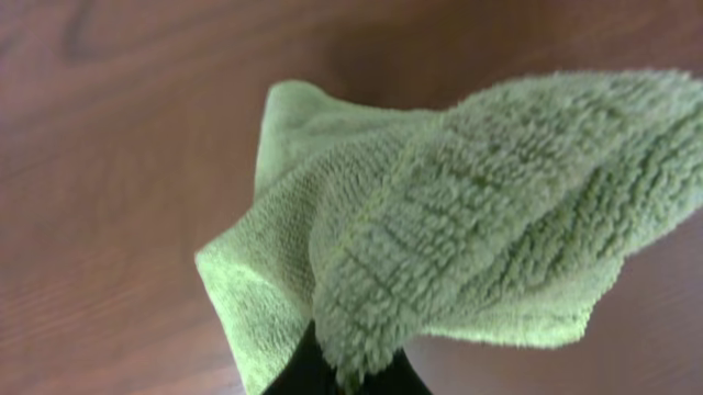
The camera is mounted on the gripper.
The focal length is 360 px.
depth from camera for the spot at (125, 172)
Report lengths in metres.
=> 0.245 m
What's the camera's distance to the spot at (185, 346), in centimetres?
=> 24.4 cm
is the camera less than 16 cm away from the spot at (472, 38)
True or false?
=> false
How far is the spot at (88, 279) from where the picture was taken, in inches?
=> 9.9 in
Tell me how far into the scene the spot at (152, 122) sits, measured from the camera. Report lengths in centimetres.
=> 24.1 cm
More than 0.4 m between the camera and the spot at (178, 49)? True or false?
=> false
